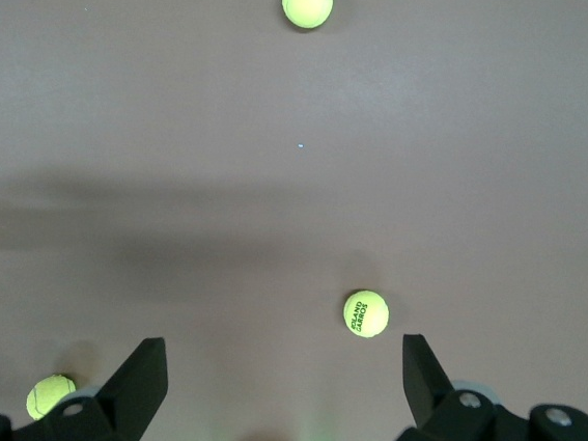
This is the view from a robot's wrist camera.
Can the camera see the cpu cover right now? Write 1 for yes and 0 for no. 0
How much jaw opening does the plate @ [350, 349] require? No plate in view
Ignore everything else; how wide is the ball @ [366, 314]? ~6.8 cm
